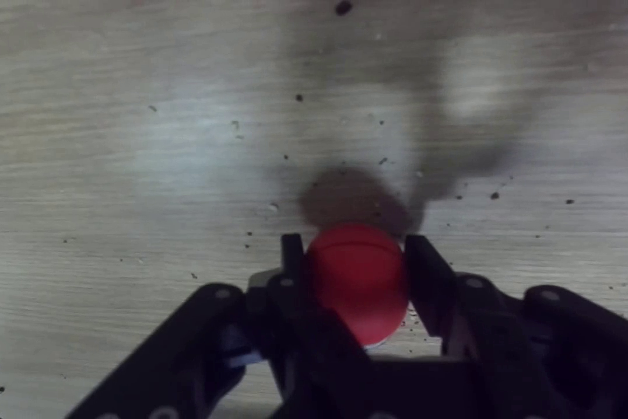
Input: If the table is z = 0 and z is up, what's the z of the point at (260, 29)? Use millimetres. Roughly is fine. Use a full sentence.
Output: Measured up from the table, the point at (260, 29) is at 0mm.
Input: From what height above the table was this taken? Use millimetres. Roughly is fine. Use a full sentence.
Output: The camera is 122mm above the table.
